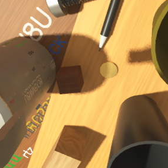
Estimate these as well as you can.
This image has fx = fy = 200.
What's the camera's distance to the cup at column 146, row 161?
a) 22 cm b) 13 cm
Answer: a
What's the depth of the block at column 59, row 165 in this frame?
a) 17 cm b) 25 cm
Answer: b
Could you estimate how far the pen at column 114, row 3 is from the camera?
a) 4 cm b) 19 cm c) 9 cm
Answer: b
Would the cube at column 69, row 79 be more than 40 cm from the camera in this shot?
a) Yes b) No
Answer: b
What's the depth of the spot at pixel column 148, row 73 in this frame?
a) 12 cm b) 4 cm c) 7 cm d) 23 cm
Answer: d
